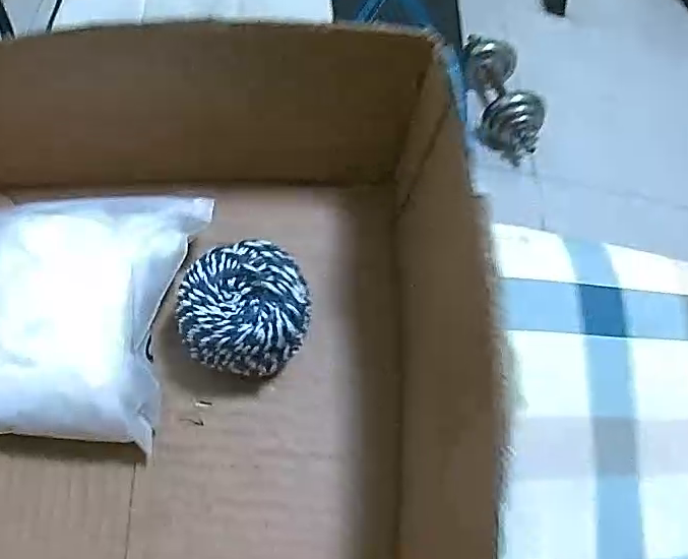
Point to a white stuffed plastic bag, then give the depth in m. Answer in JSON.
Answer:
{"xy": [56, 329], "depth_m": 0.228}

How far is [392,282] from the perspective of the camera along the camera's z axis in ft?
0.984

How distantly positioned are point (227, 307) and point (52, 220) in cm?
8.8

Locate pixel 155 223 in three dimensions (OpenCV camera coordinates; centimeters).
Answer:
(-7.9, -2.5, 25.9)

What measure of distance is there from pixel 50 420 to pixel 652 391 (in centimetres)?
29.3

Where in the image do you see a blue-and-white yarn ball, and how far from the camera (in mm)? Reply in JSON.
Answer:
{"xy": [244, 309], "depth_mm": 240}

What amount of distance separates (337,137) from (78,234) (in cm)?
12.4

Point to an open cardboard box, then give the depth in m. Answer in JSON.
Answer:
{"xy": [442, 329], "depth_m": 0.232}

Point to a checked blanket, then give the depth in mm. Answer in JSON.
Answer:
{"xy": [666, 431], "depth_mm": 293}

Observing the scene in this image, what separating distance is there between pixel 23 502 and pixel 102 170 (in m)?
0.168

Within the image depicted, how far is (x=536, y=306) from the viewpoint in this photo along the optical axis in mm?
313

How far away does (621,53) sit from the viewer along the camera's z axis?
1511 millimetres

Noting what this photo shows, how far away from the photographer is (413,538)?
0.236m

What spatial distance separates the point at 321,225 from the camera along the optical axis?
31.0 centimetres

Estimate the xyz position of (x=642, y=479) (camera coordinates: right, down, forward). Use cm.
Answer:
(15.5, 9.2, 28.0)

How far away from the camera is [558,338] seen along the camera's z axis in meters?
0.307

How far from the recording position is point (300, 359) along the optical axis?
0.282 m

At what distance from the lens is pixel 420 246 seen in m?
0.267

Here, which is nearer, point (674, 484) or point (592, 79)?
point (674, 484)

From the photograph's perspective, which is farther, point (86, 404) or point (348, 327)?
point (348, 327)

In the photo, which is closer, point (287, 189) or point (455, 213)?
point (455, 213)
